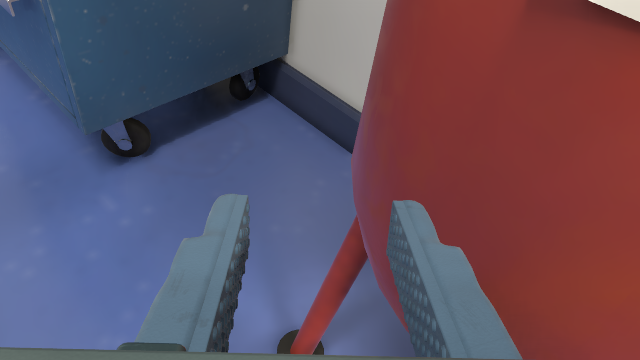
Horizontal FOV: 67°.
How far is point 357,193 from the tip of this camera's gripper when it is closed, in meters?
0.202

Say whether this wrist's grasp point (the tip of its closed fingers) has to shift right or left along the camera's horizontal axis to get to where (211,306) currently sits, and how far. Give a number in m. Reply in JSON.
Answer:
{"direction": "left", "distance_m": 0.023}

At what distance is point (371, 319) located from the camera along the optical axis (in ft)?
2.543

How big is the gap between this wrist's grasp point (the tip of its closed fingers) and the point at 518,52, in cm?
10.4

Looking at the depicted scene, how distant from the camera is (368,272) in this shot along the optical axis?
33.00 inches

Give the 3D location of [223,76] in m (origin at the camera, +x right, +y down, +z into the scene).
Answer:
(-0.191, -0.205, 0.965)

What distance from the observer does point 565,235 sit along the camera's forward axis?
20.6 cm

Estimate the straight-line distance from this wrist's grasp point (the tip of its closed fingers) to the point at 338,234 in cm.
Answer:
73.2

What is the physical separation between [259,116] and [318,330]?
59.7 centimetres

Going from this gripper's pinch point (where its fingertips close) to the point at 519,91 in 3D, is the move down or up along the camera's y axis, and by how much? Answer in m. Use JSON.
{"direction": "up", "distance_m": 0.050}

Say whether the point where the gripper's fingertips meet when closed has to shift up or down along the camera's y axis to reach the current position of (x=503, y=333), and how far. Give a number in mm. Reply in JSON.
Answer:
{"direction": "down", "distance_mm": 17}

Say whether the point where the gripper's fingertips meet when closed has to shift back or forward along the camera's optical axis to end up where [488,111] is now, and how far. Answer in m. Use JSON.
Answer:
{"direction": "forward", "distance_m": 0.048}

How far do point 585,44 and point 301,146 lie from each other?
2.920 ft

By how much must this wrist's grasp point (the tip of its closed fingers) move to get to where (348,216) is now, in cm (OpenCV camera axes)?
(5.4, 5.5, 76.0)

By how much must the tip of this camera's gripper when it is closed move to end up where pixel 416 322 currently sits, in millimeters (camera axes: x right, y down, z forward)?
(24, 21, -42)

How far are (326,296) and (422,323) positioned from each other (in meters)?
0.472

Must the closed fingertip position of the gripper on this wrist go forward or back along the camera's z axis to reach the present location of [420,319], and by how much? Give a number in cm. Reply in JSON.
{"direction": "back", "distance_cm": 4.8}

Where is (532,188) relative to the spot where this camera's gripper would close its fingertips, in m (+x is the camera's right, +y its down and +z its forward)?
(0.091, -0.011, 0.045)

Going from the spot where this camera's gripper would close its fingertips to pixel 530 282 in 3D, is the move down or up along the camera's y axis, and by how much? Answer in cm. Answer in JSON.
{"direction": "down", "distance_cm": 3.4}

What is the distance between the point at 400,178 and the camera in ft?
0.943
